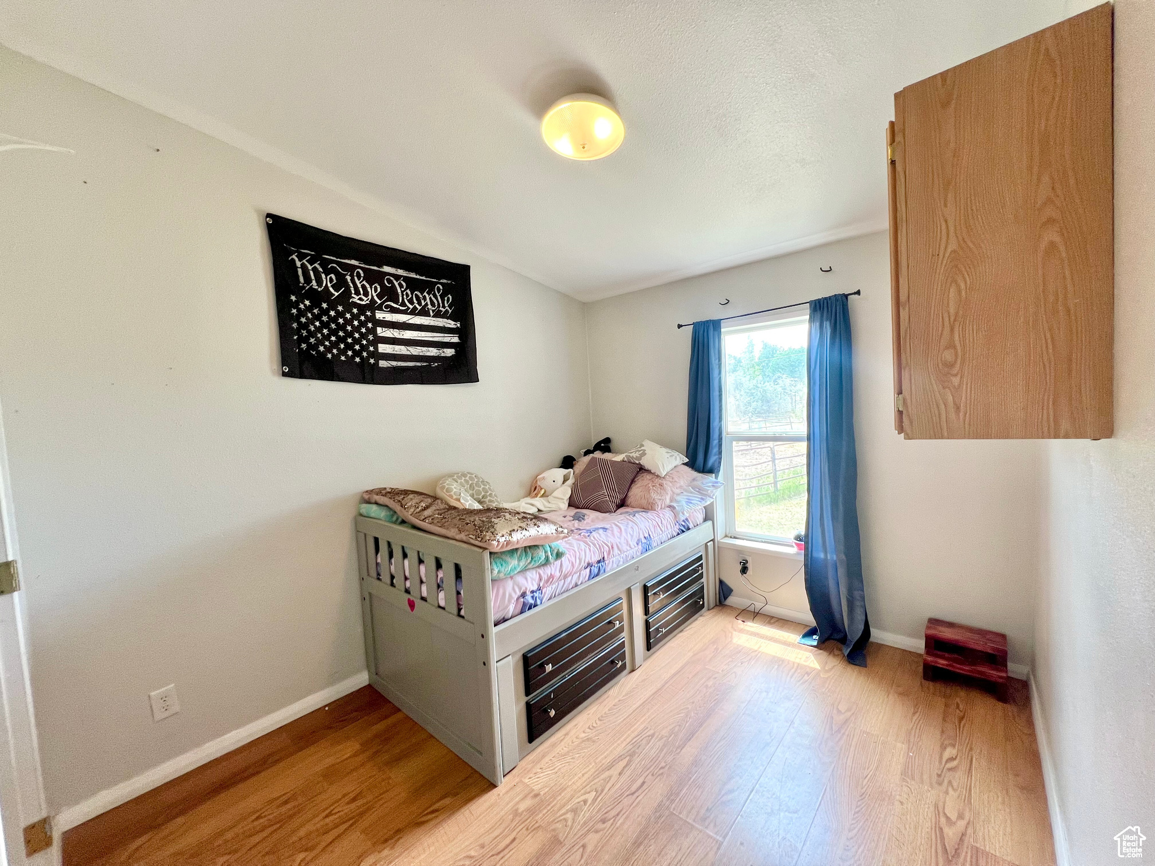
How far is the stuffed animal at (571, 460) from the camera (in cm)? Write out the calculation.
Opposite edges: (560, 464), (611, 443)
True span ≈ 44.7 cm
Span in pixels = √((611 − 560)² + (464 − 443)²) = 55 px
Focal length ≈ 430 px
Distance from the camera = focal length × true span / span in pixels = 430 × 44.7 / 55 = 349.5 cm
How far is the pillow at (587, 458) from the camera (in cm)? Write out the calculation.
Opposite edges: (574, 476), (620, 454)
True span ≈ 36.8 cm
Span in pixels = √((620 − 574)² + (476 − 454)²) = 51 px
Distance from the camera = focal length × true span / span in pixels = 430 × 36.8 / 51 = 310.3 cm
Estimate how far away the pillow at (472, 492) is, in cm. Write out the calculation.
Opposite edges: (436, 495), (496, 495)
True span ≈ 35.9 cm
Span in pixels = 496 − 436 = 60 px
Distance from the camera = focal length × true span / span in pixels = 430 × 35.9 / 60 = 257.3 cm
